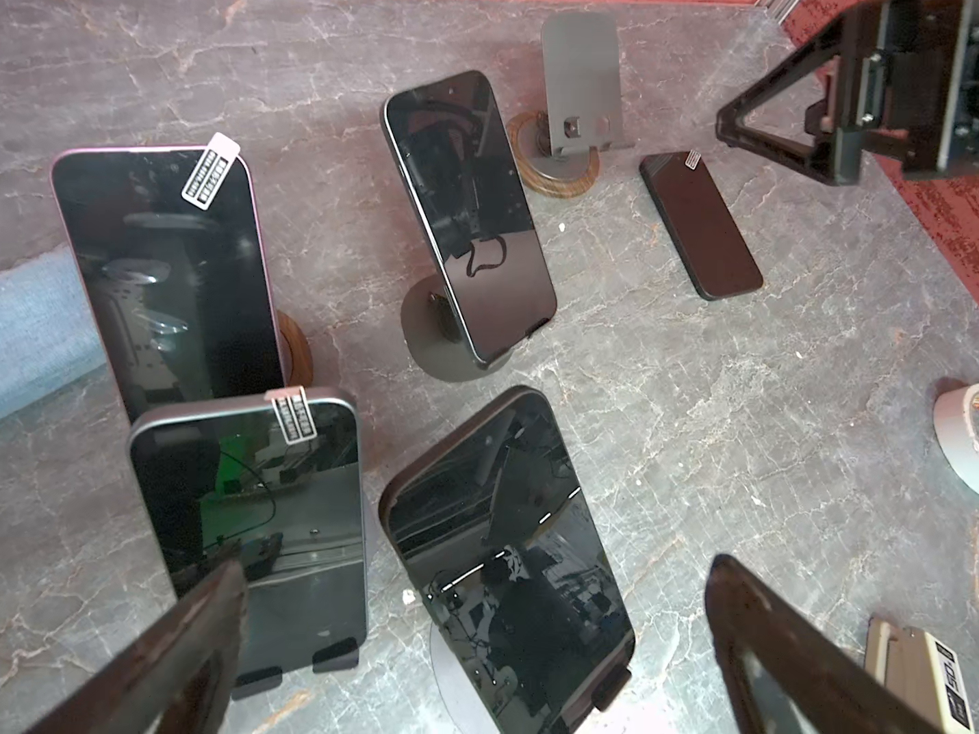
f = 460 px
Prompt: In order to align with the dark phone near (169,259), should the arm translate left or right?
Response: left

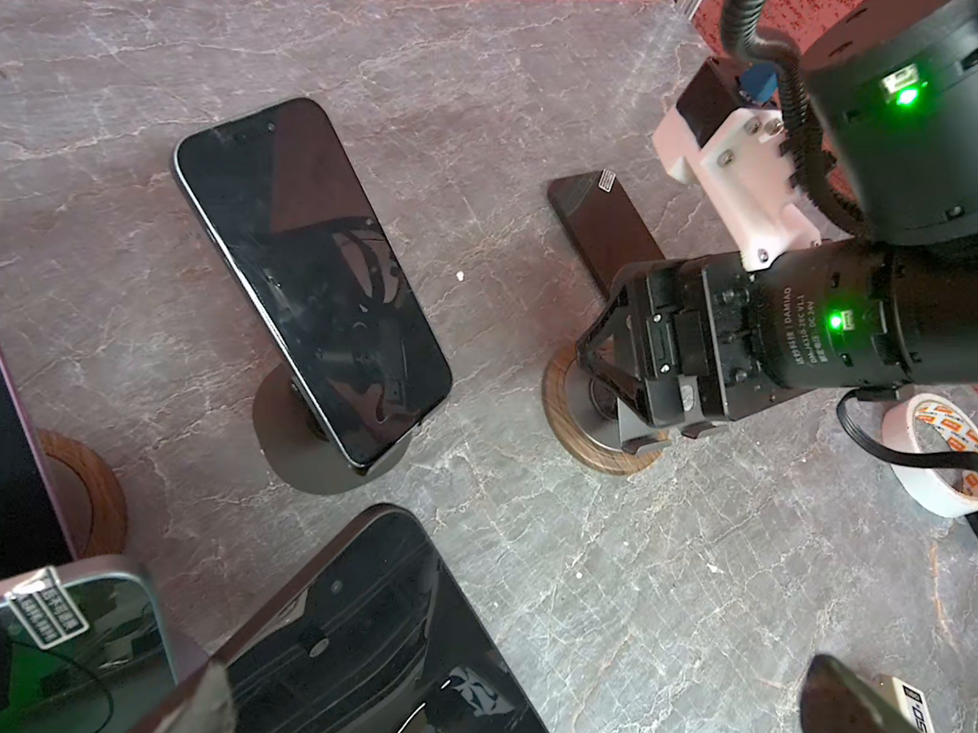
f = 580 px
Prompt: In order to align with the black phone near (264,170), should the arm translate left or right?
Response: left

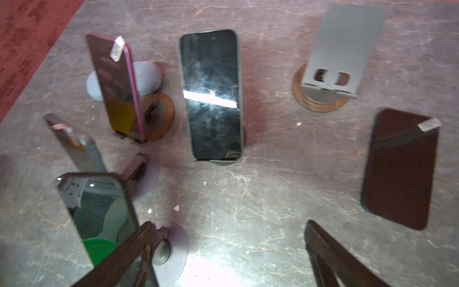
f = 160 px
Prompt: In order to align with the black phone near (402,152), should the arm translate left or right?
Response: right

